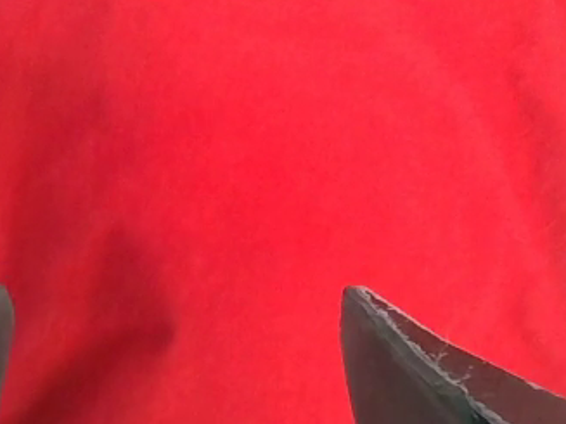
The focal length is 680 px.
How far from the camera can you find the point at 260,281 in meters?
0.349

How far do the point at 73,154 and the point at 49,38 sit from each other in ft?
0.174

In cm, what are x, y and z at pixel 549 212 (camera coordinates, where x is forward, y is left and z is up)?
(46.0, -17.3, 0.0)

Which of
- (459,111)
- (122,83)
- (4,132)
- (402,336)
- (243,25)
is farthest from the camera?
(459,111)

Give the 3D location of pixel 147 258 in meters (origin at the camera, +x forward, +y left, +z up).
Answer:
(0.319, 0.065, -0.022)

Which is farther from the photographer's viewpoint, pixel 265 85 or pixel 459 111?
pixel 459 111

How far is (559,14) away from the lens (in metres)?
0.466

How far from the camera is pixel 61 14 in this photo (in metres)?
0.291

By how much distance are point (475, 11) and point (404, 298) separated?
0.184 metres

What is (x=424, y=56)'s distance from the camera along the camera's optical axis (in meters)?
0.408

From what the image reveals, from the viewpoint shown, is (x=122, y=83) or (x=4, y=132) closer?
(x=4, y=132)

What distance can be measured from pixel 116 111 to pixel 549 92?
29.8cm

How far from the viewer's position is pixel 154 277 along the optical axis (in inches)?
12.62

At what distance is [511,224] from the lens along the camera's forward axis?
1.473 feet

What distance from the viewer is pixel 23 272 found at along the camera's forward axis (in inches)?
11.34

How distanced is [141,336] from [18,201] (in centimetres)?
8.5

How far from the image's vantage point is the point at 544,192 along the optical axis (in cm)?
45.9

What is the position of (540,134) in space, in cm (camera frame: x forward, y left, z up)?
(45.4, -16.6, 5.1)

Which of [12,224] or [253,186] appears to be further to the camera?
[253,186]

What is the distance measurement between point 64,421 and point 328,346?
0.454ft

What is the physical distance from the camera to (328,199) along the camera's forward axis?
374 millimetres

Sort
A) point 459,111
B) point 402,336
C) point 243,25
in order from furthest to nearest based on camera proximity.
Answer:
point 459,111
point 243,25
point 402,336
